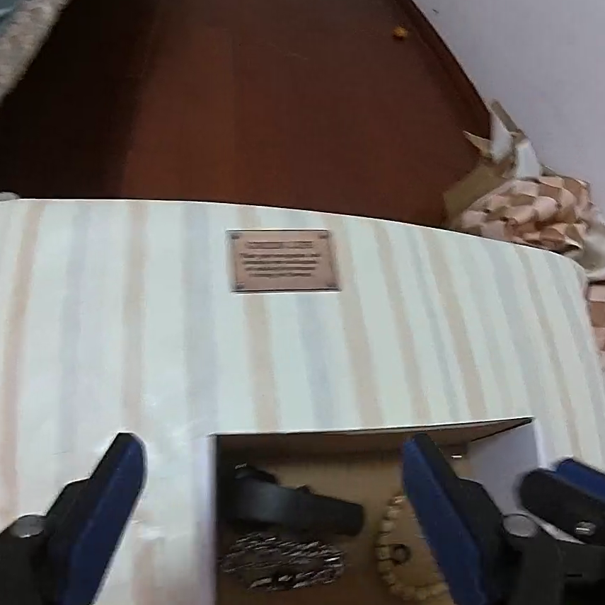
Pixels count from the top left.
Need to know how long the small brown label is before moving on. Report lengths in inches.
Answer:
Roughly 2.8 in.
